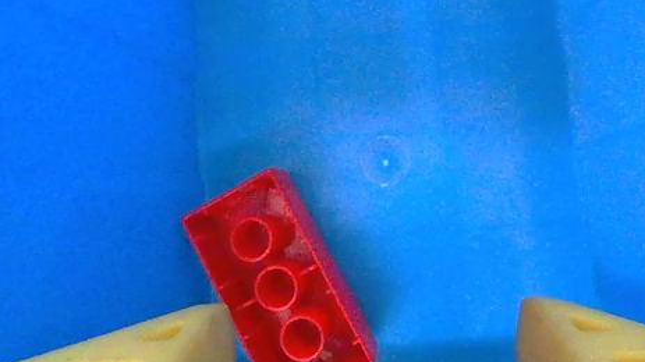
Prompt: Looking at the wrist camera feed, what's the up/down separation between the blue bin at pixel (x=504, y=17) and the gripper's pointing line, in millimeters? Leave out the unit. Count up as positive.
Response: 26

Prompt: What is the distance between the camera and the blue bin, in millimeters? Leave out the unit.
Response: 183

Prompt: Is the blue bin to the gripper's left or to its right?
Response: right

